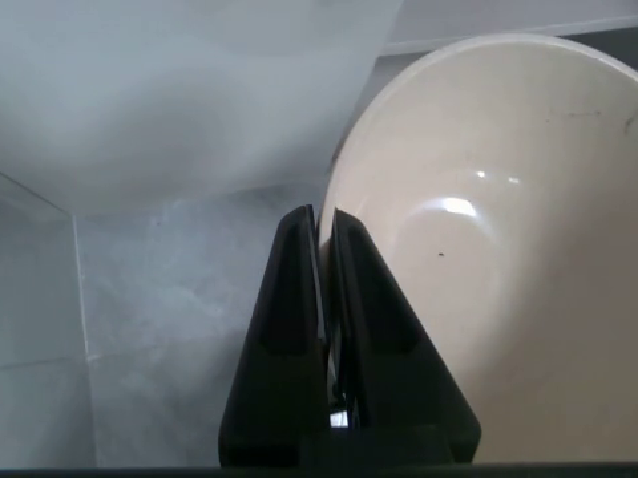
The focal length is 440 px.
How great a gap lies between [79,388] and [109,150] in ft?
1.248

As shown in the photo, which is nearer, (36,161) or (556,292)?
(556,292)

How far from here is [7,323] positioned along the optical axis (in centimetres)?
46.0

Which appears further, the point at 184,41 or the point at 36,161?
the point at 36,161

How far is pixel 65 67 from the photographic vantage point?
0.979 ft

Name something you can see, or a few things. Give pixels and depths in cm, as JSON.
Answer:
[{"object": "bowl", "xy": [517, 252], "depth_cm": 18.3}]

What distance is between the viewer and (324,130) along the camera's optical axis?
53.7cm

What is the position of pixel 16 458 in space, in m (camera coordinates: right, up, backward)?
(-0.332, -0.242, -0.447)

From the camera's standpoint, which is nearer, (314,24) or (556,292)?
(556,292)

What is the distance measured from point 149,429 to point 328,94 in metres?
0.576

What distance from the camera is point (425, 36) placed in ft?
1.398

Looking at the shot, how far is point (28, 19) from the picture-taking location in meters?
0.248

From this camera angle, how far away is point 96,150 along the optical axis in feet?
1.443

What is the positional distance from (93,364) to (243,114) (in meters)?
0.480

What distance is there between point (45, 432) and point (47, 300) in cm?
16.6

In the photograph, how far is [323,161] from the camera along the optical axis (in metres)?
0.647

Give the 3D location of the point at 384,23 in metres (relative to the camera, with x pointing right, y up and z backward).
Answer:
(0.051, 0.171, -0.350)

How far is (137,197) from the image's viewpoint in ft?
2.062
